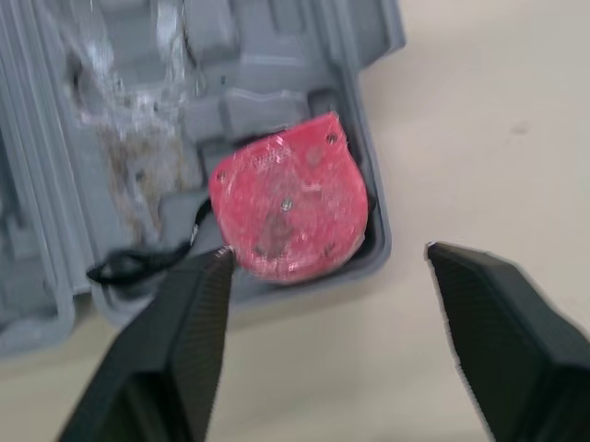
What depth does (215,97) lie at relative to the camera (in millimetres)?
155

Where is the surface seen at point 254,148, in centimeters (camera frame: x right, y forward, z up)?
(-1.7, 14.3, 2.9)

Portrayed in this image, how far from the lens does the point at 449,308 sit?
90 mm

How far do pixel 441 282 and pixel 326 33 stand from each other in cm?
11.3

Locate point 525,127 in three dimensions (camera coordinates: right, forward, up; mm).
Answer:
(113, 175, 46)

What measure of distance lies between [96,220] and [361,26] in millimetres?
133

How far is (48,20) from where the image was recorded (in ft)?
0.48

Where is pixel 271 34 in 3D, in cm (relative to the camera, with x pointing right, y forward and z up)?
(-1.1, 15.6, 8.2)

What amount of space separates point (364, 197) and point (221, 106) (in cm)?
7.1

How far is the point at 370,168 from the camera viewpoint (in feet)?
0.48

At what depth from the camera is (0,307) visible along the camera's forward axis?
0.15 metres

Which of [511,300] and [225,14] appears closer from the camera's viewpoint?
[511,300]

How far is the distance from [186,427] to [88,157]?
124 mm

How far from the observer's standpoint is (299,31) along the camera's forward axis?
0.16m

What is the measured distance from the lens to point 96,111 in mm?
151

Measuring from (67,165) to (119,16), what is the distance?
0.07 meters

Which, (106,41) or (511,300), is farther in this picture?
(106,41)

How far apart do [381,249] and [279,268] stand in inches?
1.65

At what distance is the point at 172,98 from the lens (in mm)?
156

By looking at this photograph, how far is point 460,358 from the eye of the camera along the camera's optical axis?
0.08 meters

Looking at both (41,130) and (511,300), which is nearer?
(511,300)
